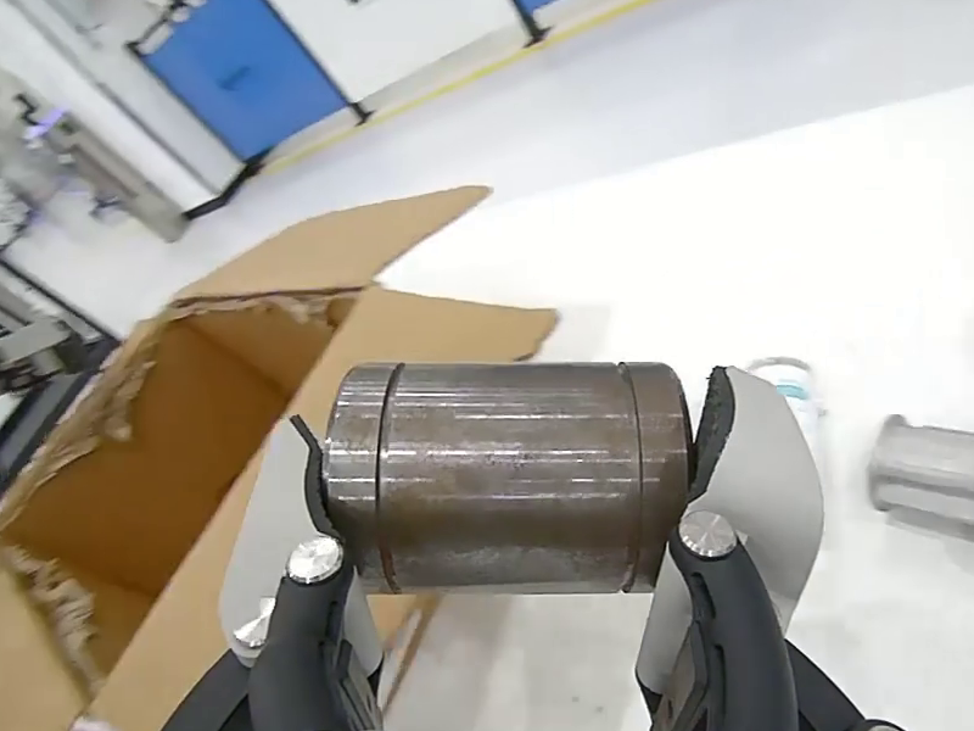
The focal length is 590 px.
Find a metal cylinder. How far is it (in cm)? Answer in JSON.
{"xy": [529, 479], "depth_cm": 10.7}
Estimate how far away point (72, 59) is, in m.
3.695
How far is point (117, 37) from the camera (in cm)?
389.6
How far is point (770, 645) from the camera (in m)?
0.073
